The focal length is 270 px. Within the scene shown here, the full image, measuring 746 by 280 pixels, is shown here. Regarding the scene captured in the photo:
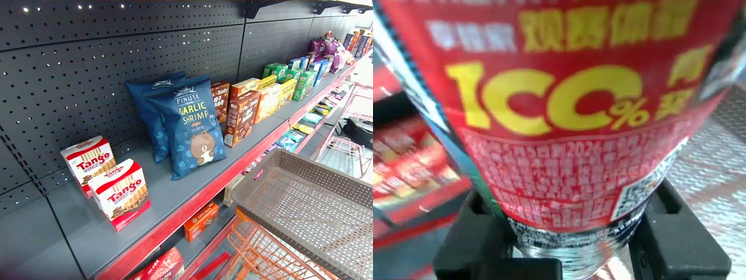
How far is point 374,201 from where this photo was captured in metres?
0.66

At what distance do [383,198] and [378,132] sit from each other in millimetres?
171

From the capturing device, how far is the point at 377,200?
0.66 m

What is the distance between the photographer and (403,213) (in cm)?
71.3

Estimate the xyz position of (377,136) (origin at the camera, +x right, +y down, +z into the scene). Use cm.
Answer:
(-46.6, -0.8, 65.1)

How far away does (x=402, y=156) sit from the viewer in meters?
0.65

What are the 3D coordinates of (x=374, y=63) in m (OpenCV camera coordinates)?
(-0.290, -0.120, 0.401)

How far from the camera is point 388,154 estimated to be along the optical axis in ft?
2.12

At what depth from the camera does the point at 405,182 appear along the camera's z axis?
65.7cm

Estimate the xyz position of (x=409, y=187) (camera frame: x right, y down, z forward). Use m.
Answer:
(-0.393, 0.124, 0.671)

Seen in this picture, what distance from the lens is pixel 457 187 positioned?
2.384 ft

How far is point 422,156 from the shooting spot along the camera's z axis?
0.66 m

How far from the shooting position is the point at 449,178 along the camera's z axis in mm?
702
